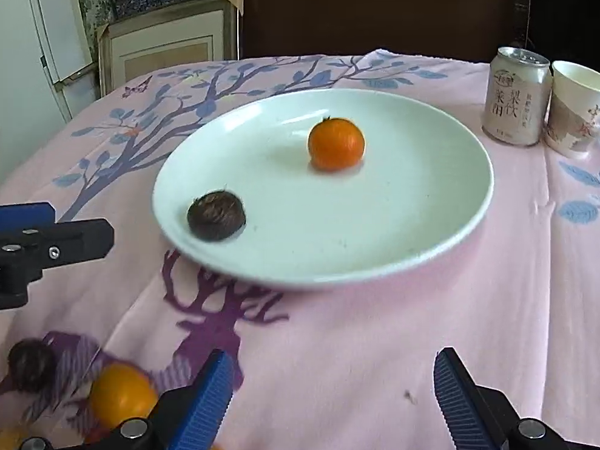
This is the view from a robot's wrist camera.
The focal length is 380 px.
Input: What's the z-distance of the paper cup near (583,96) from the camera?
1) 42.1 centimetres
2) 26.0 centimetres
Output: 2) 26.0 centimetres
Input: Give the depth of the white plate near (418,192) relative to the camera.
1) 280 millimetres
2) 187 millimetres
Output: 1) 280 millimetres
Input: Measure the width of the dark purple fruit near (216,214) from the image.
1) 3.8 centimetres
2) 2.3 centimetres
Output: 1) 3.8 centimetres
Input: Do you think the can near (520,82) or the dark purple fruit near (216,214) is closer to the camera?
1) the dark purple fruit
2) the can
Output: 1) the dark purple fruit
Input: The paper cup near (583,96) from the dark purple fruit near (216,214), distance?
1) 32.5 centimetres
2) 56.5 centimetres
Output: 1) 32.5 centimetres
